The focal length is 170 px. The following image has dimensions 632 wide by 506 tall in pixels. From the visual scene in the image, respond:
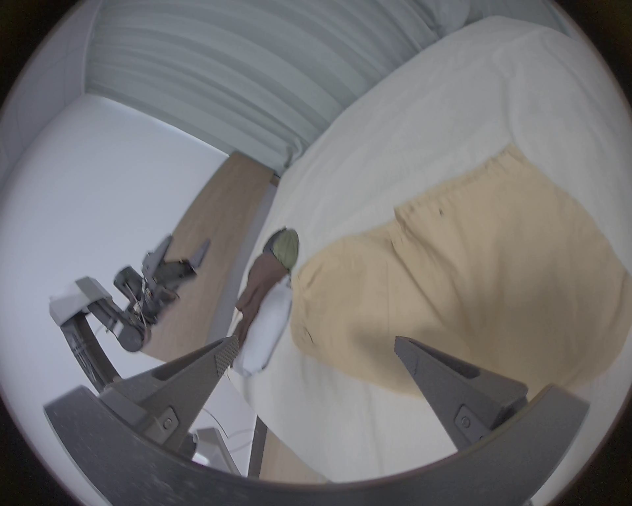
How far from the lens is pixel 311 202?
1.946 ft

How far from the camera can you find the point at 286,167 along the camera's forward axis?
1.30 m

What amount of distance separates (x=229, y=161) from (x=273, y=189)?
16.33 inches

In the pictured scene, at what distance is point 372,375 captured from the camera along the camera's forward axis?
0.15 m

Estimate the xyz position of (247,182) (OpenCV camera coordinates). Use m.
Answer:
(-0.517, -0.540, 1.189)

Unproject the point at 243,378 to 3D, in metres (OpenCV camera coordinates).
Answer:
(-0.234, 0.407, 0.458)

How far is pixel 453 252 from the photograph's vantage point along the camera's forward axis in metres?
0.15

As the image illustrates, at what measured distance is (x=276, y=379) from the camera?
33.1 centimetres

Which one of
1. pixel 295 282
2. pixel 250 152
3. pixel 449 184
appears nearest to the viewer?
pixel 449 184

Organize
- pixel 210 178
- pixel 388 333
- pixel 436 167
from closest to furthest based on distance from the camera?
pixel 388 333, pixel 436 167, pixel 210 178

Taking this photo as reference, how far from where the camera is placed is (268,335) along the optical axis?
404mm

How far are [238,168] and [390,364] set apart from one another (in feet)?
4.77

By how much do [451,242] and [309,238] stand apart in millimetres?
375

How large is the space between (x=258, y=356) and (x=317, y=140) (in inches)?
48.75

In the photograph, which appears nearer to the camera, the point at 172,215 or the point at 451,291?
the point at 451,291

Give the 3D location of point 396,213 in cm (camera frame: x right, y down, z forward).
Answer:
(12.0, -5.9, 23.5)

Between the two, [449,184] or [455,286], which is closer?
[455,286]

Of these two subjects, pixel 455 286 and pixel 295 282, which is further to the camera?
pixel 295 282

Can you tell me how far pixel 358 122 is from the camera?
60.0 cm

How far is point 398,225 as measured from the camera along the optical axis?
257mm

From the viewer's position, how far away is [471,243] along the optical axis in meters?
0.14

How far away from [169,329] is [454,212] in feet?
3.59

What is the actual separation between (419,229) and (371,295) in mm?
101
